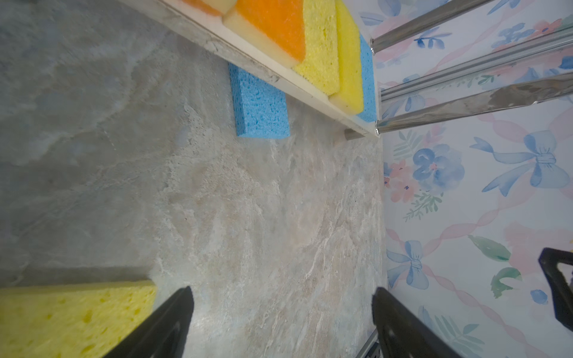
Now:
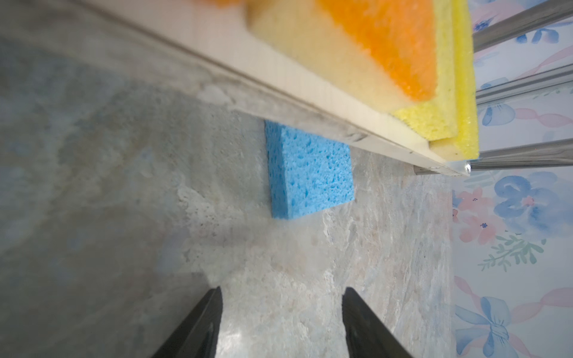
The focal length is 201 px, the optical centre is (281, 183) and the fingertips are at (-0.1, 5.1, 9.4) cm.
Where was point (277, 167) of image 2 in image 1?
[238, 104]
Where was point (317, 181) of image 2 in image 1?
[264, 117]
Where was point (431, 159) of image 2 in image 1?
[330, 107]
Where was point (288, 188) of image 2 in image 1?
[245, 115]
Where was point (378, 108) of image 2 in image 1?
[284, 65]
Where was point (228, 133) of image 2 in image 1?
[209, 81]
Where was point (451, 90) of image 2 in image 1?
[332, 64]
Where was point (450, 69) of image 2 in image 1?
[332, 53]
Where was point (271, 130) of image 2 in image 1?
[234, 82]
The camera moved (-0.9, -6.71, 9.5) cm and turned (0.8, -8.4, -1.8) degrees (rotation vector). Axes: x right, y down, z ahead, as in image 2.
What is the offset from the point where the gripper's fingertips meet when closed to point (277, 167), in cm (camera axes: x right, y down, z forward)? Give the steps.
In image 1: (238, 104)
Lens distortion: small, but non-square pixels can throw off triangulation
Depth by eye ~ 12.3 cm
Right of the camera = (x - centre x) * depth / focal length = (277 - 281) * 12.3 / 201 = -0.2 cm
Down from the camera = (y - centre y) * depth / focal length = (167 - 183) * 12.3 / 201 = -1.0 cm
From the fingertips = (right, down, depth) - fingertips = (-0.2, -1.0, 12.3) - (-0.1, 5.1, 9.4) = (-0.1, -6.1, 2.9) cm
Between the fingers? no
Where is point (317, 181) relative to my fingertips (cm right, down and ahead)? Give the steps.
In image 1: (264, 117)
Lens distortion: small, but non-square pixels can throw off triangulation
Depth by eye ~ 13.9 cm
Right of the camera = (x - centre x) * depth / focal length = (317 - 281) * 13.9 / 201 = 2.5 cm
Down from the camera = (y - centre y) * depth / focal length = (181 - 183) * 13.9 / 201 = -0.1 cm
From the fingertips = (right, down, depth) - fingertips = (2.5, -0.1, 13.9) - (-0.1, 5.1, 9.4) = (2.6, -5.2, 4.5) cm
Between the fingers? no
